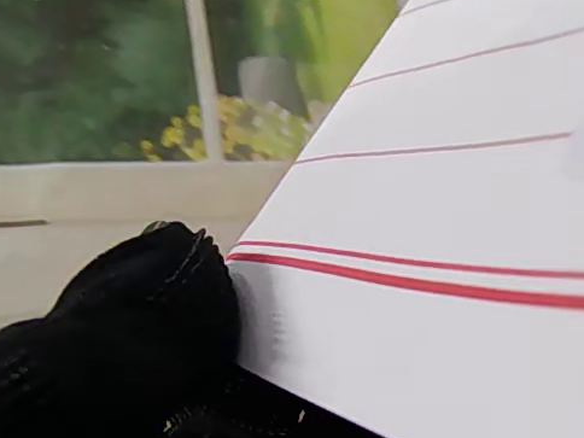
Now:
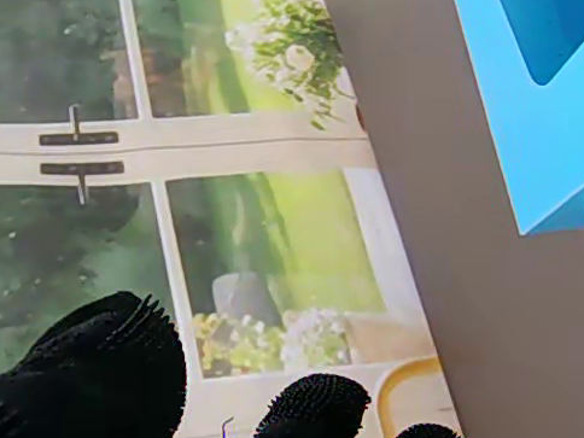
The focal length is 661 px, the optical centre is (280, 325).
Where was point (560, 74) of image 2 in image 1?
out of view
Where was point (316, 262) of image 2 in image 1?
[349, 53]
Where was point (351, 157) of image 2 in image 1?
out of view
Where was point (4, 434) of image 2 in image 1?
on the gripper
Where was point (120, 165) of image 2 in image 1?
out of view
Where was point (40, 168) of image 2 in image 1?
out of view
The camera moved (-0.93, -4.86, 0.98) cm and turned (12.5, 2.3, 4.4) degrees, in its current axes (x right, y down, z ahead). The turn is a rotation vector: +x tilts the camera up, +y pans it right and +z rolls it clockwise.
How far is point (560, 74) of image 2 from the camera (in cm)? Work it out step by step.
In image 1: out of view, so can't triangulate
Depth ≈ 26.1 cm
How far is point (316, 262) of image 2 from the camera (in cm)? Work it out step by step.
In image 1: (349, 53)
Lens distortion: small
Without the rotation = (349, 53) rotated by (-12.5, -2.3, -4.4) degrees = (304, 207)
Parallax in y = 207 - 262 = -55 px
Pixels from centre = 207 - 325 = -118 px
Depth = (focal length × move down - pixels from centre × move ahead) / parallax = (661 × (-4.86) - (-118) × 0.98) / (-55) = (-3212.46 - (-115.64)) / (-55) = -3096.82 / (-55) = 56.3 cm
